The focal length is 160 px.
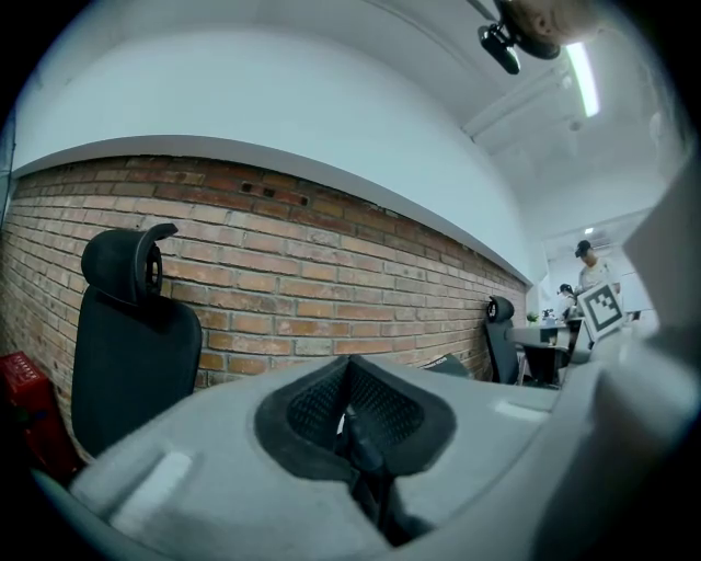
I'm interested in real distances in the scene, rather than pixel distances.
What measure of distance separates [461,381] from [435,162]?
947 mm

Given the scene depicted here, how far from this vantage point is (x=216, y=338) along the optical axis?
1.178ft

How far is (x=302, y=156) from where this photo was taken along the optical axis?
0.381 meters

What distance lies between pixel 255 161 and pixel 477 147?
6.855ft

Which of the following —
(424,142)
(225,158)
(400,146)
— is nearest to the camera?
(225,158)

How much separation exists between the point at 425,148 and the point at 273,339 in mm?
1041

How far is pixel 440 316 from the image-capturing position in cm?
72.5

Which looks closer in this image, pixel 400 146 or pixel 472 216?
pixel 400 146

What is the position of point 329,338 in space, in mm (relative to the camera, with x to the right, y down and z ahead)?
(-63, 186, 492)

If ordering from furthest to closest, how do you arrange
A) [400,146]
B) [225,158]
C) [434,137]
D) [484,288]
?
[484,288], [434,137], [400,146], [225,158]

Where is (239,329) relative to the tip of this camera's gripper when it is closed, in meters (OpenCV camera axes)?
(-0.307, 0.086, 0.280)

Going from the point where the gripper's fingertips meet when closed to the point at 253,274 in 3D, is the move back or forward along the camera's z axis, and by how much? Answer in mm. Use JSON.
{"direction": "forward", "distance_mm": 315}

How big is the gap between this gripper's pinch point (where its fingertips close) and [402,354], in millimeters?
587

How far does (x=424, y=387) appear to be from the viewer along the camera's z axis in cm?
6.9

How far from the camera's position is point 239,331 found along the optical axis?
0.389 m

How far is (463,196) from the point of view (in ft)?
2.438

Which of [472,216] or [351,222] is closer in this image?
[351,222]

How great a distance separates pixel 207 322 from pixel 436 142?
4.356ft

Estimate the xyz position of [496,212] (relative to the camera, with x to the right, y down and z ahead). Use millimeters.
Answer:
(1172, -527, 1007)

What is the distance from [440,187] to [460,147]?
79.8 cm

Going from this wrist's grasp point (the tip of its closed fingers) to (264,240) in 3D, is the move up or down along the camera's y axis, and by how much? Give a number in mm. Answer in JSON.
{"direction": "up", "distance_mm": 164}

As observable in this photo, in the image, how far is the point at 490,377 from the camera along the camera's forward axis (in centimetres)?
91.5

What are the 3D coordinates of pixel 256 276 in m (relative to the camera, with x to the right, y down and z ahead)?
(-0.260, -0.004, 0.428)

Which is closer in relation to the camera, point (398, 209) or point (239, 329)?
point (239, 329)

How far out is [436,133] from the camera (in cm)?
78.1

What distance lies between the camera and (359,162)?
45.6 centimetres

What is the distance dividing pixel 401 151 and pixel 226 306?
82.3cm
